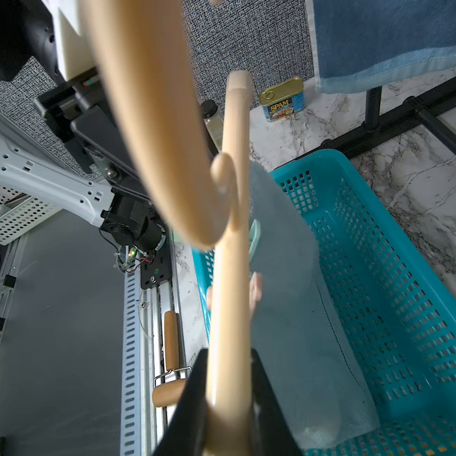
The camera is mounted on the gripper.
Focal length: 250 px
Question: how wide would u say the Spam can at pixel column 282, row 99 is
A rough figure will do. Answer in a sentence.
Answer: A gripper closing on the Spam can at pixel column 282, row 99 needs an opening of about 9 cm.

